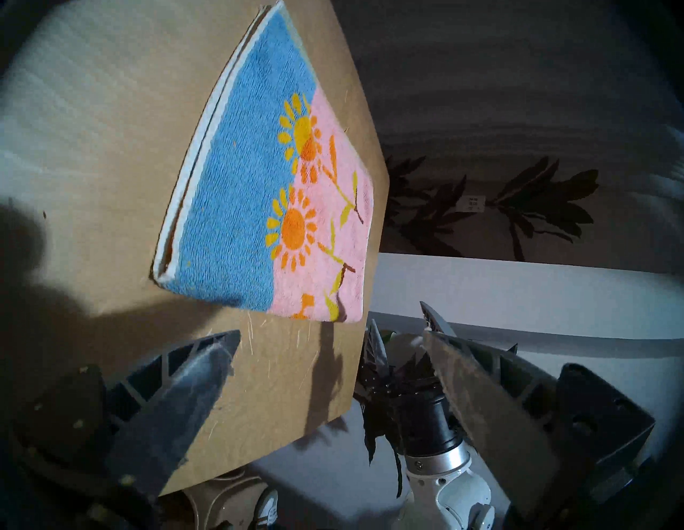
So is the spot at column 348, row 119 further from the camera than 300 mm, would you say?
yes
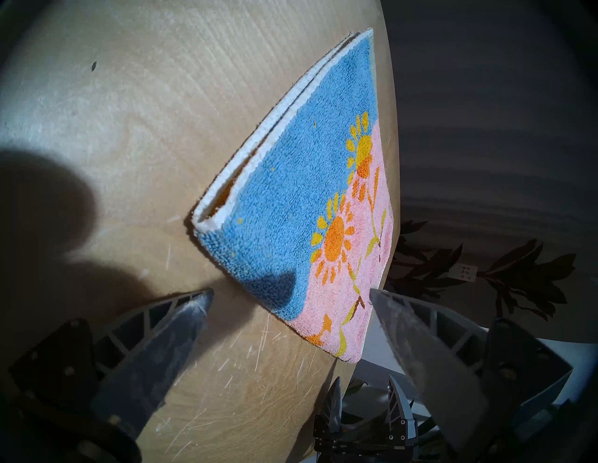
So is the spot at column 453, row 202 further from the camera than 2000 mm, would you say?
no
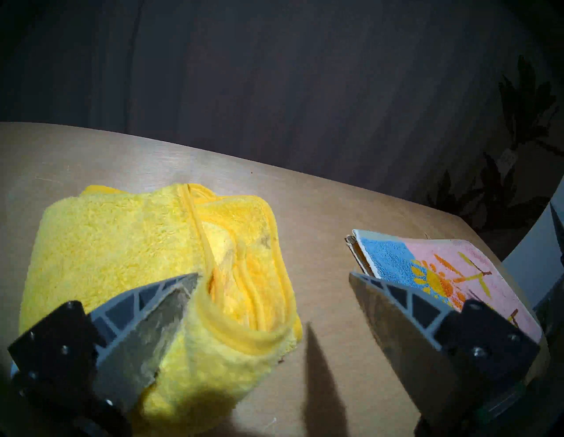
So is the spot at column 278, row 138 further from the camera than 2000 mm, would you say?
no
